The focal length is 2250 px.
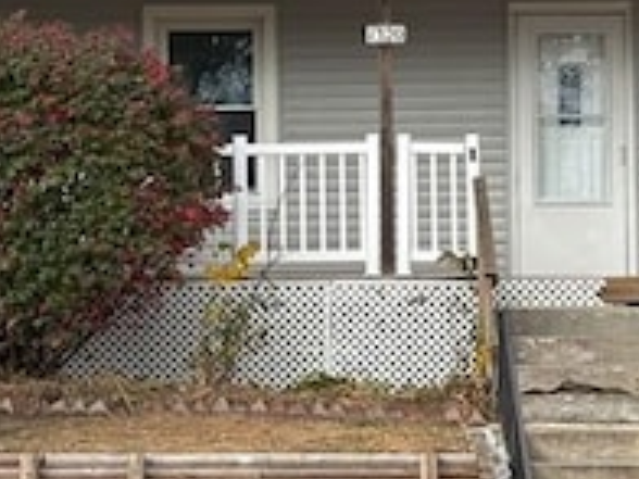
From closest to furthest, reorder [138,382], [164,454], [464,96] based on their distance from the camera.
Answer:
[164,454], [138,382], [464,96]

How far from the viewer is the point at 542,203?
1789 cm

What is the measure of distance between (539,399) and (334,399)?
4.67 ft

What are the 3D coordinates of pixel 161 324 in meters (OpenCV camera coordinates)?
(-1.10, 0.59, 15.71)

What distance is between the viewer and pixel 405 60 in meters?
18.0

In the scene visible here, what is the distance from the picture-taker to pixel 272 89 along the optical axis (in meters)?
18.0

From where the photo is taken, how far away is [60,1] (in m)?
18.1

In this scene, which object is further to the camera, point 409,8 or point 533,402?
point 409,8

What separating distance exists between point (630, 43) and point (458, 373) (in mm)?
3823

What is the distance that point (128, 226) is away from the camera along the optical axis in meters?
14.6

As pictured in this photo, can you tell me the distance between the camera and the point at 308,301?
51.6 ft

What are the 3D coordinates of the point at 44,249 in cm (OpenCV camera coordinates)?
(-177, 6, 1455)

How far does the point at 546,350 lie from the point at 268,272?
249 cm

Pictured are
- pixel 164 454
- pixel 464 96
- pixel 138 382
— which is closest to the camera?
pixel 164 454

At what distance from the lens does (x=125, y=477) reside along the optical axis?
12059 mm

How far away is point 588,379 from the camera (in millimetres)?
14226

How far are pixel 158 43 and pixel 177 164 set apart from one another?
3.51 metres

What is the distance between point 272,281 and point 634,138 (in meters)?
3.65

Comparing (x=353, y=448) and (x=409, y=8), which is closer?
(x=353, y=448)

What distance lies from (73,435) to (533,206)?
560 cm

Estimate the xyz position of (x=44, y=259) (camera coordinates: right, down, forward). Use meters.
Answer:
(-1.77, 0.12, 14.56)

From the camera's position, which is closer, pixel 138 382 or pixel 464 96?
pixel 138 382

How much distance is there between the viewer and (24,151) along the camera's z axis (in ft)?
47.8
